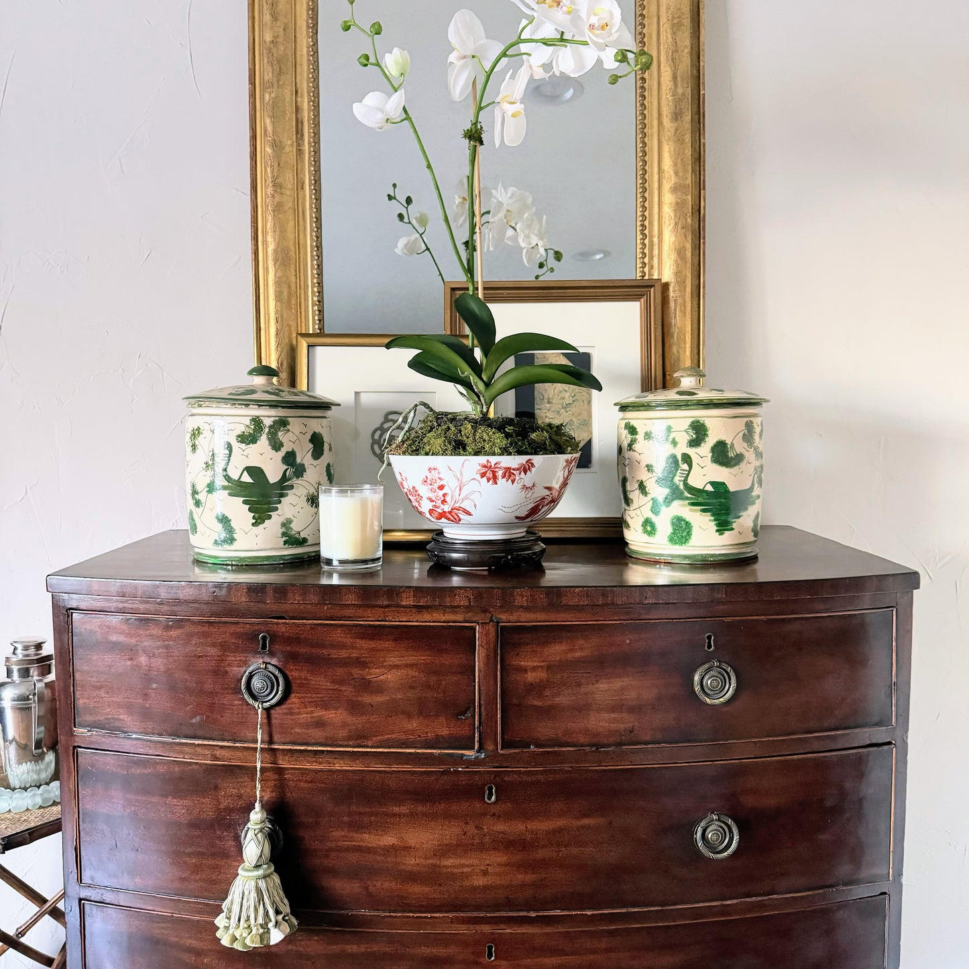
Find the distance between the hand painted jar located at 257,471 and the camera.
It's roughly 1.36 m from the lens.

What's the z-distance of the green and white lidded jar located at 692,472 from the camera?
I'd say 1.35 m.

Along the viewing direction, how far away is the jar lid located at 261,393?
It's roughly 1.37 m from the lens.

How far is it from the tassel key located at 256,881 over to the green and white lidded jar located at 692,472?
Roughly 0.70 m.

How far away does the red floral pattern bowl located at 483,491 sit from the point where this was shot?
Around 1.32 m.

How far is the surface at 682,438 from where the picture was taken?
I'd estimate 1.35 m.

